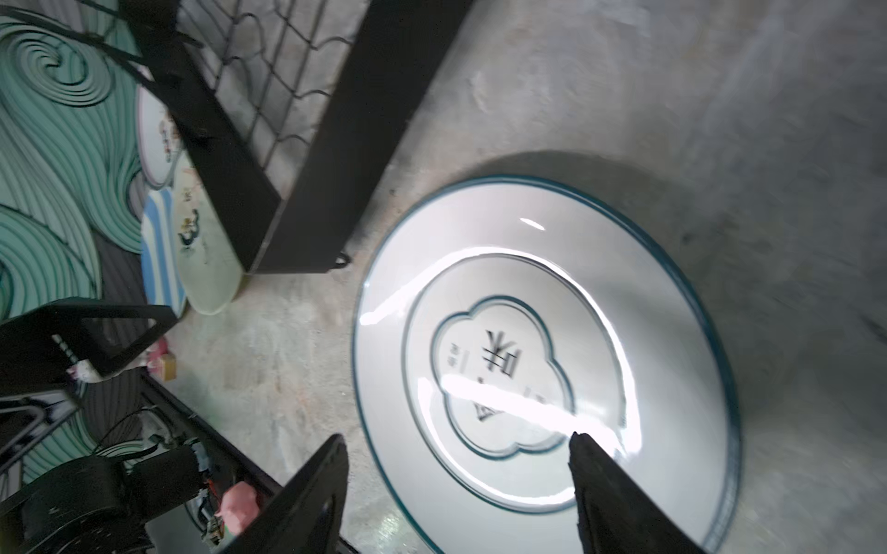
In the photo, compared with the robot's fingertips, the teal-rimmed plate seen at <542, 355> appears higher.
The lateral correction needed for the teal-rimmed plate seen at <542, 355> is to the right.
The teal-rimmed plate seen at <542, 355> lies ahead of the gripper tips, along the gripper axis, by 6.6 cm.
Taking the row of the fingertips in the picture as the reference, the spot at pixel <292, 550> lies below it.
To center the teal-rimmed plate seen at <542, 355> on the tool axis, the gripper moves 4.7 cm to the right and 2.3 cm down.
